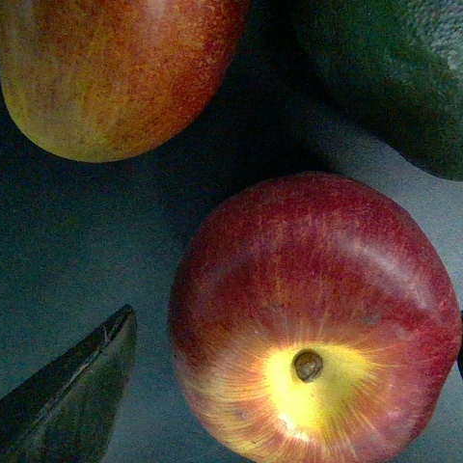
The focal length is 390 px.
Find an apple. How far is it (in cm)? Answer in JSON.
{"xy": [315, 313], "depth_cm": 7.9}
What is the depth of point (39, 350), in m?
0.160
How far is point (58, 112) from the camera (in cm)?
8.8
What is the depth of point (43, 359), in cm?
16.2
